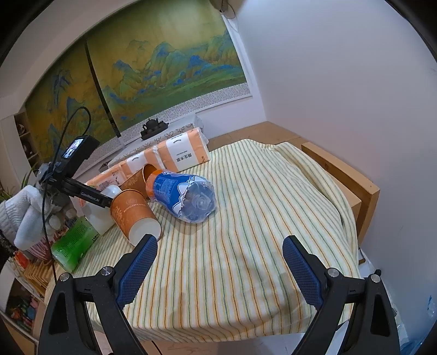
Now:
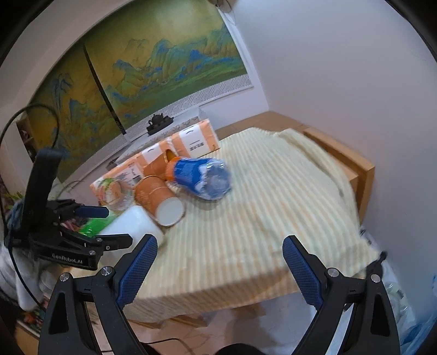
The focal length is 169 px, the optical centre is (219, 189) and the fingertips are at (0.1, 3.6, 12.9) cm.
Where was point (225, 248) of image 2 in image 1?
[201, 283]
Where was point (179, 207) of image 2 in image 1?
[155, 229]
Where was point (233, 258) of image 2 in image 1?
[209, 297]
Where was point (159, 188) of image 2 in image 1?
[135, 205]
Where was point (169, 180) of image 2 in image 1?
[149, 195]
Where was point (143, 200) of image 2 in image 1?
[117, 217]
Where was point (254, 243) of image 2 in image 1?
[235, 283]
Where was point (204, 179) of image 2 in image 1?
[183, 201]
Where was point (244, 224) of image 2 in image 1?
[225, 257]
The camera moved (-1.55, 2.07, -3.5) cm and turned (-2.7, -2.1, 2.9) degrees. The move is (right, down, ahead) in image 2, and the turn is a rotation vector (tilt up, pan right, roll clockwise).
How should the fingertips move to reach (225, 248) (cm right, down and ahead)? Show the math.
Same point in image 1: (201, 283)
Lens distortion: too large to triangulate
Depth ≈ 19.7 cm
Right of the camera ≈ 0.8 cm
Down from the camera ≈ 7.2 cm
Offset = (right, down, depth) - fingertips = (0.8, 7.2, 19.7) - (0.1, 3.6, 12.9) = (0.7, 3.6, 6.8) cm
Is that point where the fingertips would close? no
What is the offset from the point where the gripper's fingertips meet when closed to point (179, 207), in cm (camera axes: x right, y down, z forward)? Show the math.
Same point in image 1: (155, 229)
Lens distortion: too large to triangulate
Depth ≈ 26.7 cm
Right of the camera ≈ -6.4 cm
Down from the camera ≈ 3.0 cm
Offset = (right, down, depth) - fingertips = (-6.4, 3.0, 26.7) - (0.1, 3.6, 12.9) = (-6.5, -0.6, 13.8) cm
Is that point where the fingertips would close? no
